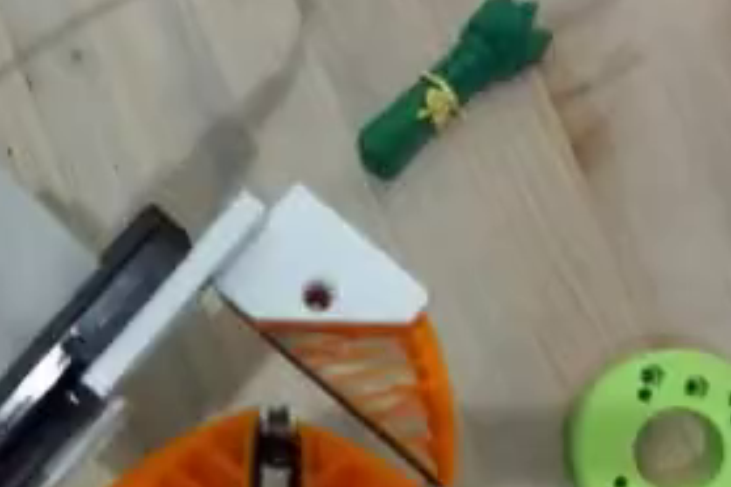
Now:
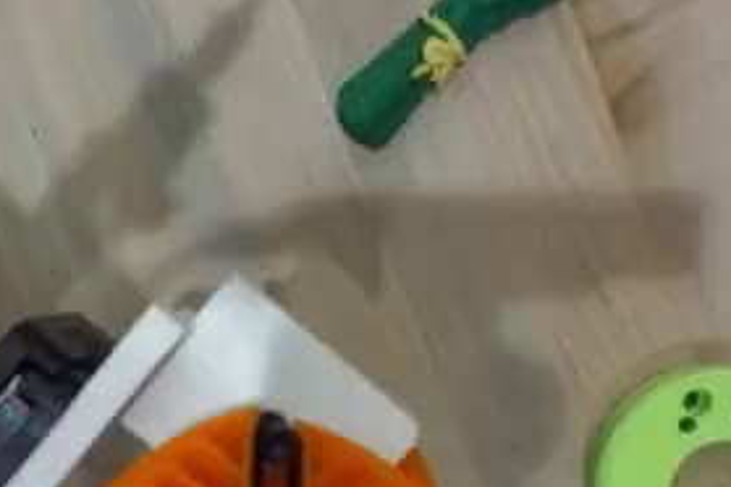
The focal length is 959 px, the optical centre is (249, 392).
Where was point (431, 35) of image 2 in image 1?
[430, 86]
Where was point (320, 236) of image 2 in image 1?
hidden
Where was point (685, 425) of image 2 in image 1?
[643, 395]
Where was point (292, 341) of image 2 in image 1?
[342, 235]
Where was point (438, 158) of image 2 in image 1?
[440, 190]
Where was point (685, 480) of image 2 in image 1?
[645, 441]
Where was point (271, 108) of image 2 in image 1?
[306, 150]
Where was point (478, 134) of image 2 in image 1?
[470, 170]
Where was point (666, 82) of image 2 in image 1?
[616, 131]
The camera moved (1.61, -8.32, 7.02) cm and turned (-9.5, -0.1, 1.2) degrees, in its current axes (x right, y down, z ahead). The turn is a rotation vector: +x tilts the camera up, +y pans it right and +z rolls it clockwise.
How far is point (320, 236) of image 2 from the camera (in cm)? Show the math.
In image 1: hidden, so can't triangulate
Depth ≈ 36.7 cm
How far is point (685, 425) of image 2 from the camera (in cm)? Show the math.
In image 1: (643, 395)
Lens distortion: small
Corrected for the turn = (643, 395) rotated by (9.5, 0.1, -1.2) degrees = (649, 226)
Disparity in y = 226 − 425 = -199 px
Pixels from centre = 226 − 392 = -166 px
Depth = (focal length × move down − pixels from centre × move ahead) / disparity = (959 × (-8.32) − (-166) × 7.02) / (-199) = (-7978.88 − (-1165.32)) / (-199) = -6813.56 / (-199) = 34.2 cm
